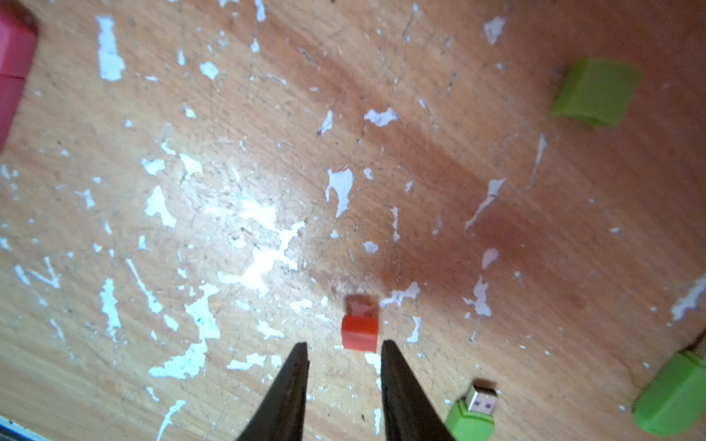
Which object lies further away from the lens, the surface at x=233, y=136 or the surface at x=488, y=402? surface at x=488, y=402
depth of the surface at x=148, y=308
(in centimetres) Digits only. 12.5
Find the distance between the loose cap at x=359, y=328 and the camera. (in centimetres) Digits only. 11.1
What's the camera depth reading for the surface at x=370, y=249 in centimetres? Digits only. 10.9
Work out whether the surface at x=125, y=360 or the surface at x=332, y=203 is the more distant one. surface at x=125, y=360
